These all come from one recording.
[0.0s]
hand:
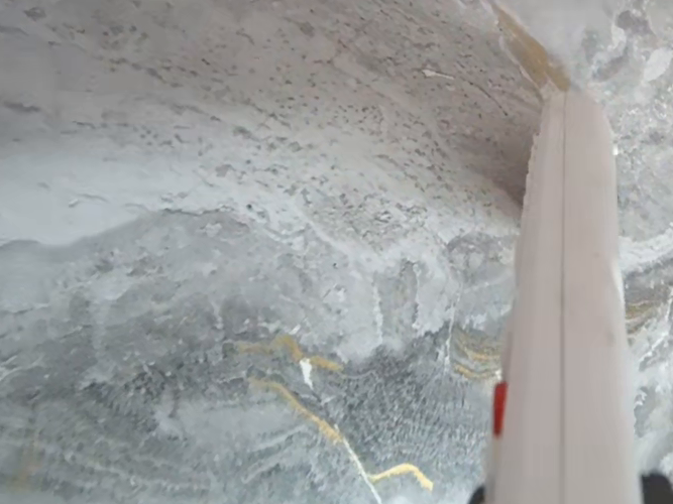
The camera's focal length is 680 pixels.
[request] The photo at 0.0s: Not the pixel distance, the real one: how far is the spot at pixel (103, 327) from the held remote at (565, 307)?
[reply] The distance is about 134 millimetres.
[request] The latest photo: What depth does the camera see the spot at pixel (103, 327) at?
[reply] About 201 millimetres.
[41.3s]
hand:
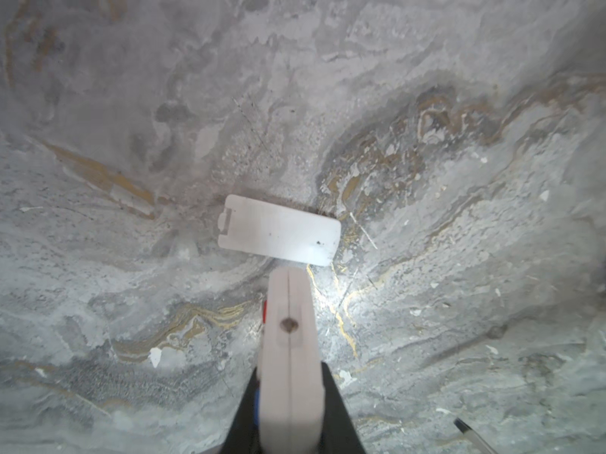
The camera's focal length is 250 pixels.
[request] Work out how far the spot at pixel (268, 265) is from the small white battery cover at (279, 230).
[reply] Straight line: 22 millimetres.
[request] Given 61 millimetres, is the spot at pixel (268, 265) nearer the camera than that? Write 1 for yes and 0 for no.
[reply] 0
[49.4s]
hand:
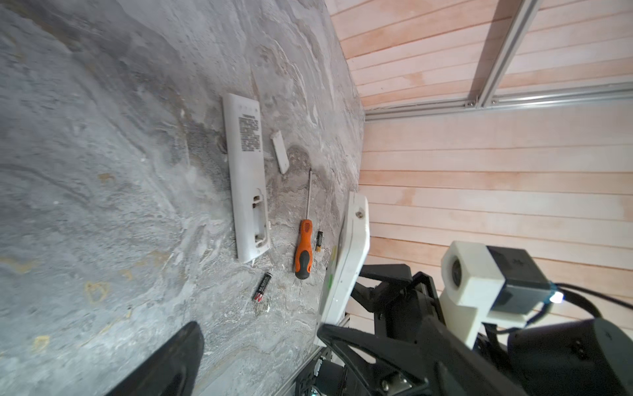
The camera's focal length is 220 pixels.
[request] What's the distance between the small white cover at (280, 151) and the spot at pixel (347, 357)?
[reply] Somewhere around 258 millimetres.
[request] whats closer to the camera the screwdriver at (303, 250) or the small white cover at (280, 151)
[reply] Pretty sure it's the small white cover.
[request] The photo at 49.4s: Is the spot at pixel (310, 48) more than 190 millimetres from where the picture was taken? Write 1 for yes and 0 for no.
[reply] 1
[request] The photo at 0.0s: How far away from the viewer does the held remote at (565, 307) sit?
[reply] It's about 99 millimetres away.
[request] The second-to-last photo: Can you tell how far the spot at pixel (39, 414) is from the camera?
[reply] 138 millimetres.
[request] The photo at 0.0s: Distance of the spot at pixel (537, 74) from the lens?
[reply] Estimated at 216 millimetres.
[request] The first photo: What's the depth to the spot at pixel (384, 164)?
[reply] Around 210 millimetres.
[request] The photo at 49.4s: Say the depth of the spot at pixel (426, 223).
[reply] Depth: 779 millimetres.
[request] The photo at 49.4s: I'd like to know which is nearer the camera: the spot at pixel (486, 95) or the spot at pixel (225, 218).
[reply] It looks like the spot at pixel (225, 218) is nearer.
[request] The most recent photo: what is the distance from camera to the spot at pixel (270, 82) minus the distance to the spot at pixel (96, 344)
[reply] The gap is 157 millimetres.
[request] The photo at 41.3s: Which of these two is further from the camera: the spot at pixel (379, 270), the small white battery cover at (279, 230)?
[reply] Probably the spot at pixel (379, 270).
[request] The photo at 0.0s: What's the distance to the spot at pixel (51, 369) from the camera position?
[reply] 200 millimetres, roughly.
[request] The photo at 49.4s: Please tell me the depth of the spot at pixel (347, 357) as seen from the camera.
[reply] About 182 millimetres.
